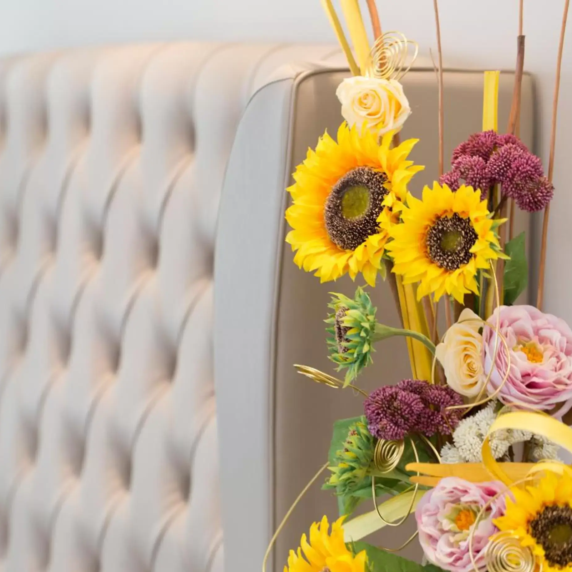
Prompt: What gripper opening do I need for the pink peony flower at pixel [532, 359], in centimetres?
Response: 9.7 centimetres

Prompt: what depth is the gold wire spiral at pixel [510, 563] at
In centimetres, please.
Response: 101.9 centimetres

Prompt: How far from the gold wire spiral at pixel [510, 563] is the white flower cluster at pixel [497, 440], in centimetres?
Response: 12.8 centimetres

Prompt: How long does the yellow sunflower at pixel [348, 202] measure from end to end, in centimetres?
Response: 13.2 centimetres

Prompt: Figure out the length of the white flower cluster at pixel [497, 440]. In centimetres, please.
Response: 9.2 centimetres

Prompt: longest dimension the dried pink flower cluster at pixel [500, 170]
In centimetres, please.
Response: 8.7 centimetres

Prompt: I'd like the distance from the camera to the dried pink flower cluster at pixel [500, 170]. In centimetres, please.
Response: 113.2 centimetres

